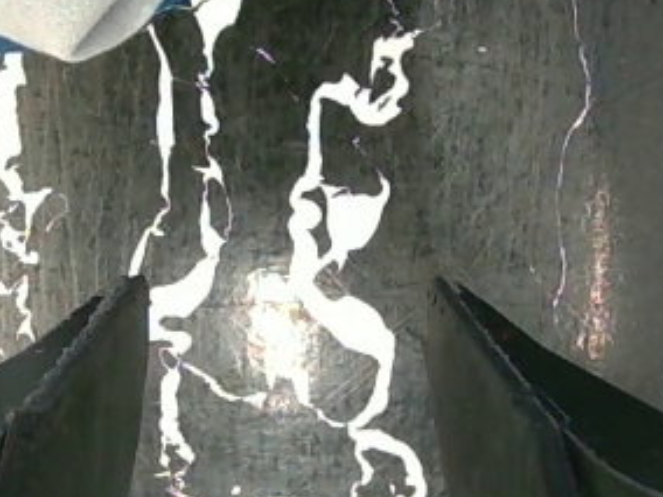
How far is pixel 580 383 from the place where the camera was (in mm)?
101

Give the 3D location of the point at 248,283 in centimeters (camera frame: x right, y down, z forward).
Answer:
(-2.0, 0.8, 21.9)

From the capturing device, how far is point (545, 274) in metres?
0.227

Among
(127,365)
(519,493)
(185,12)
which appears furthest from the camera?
(185,12)

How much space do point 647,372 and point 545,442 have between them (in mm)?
168

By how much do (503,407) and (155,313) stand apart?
135 millimetres

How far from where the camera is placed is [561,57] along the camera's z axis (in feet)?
0.684

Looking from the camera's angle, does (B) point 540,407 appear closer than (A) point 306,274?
Yes

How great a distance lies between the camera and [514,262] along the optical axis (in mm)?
225

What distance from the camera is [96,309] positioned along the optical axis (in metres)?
0.126

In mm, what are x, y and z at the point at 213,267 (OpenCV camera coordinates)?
(-28, 4, 216)

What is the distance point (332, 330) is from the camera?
22.5 cm

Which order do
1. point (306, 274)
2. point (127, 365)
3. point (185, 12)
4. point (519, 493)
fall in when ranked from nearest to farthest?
point (519, 493) → point (127, 365) → point (185, 12) → point (306, 274)

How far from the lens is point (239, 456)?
0.235 meters

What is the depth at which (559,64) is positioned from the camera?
209 millimetres

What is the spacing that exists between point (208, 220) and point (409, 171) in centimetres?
4.8

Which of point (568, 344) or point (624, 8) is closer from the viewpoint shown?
point (624, 8)

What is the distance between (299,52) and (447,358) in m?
0.091

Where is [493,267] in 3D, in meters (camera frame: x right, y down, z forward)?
(0.039, 0.004, 0.224)

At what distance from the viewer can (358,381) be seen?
23.1 cm

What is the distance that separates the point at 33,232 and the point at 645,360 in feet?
0.508

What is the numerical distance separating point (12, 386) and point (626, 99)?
0.163 metres
